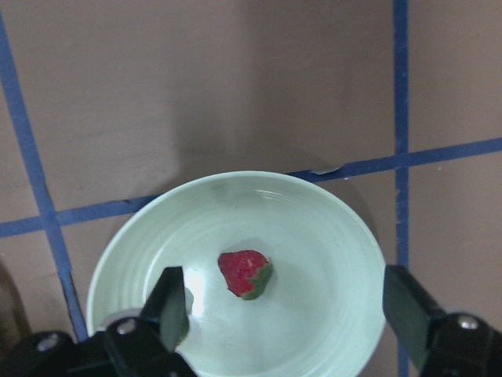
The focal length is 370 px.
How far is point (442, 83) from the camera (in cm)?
24.7
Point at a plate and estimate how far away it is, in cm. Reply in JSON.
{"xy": [316, 321], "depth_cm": 27.4}
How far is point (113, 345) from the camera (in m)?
0.09
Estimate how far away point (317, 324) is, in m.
0.28
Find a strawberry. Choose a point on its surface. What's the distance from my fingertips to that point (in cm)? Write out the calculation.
Where the fingertips would meet: pixel (283, 276), depth: about 15.9 cm
Strawberry: pixel (246, 270), depth: about 22.8 cm
Forward = object depth - fingertip depth = 22.8 - 15.9 = 6.9 cm
Right of the fingertips: about -1.8 cm
Down from the fingertips: about 1.3 cm
Straight-line distance = sqrt(forward^2 + right^2 + down^2) = sqrt(6.9^2 + (-1.8)^2 + 1.3^2) = 7.2 cm
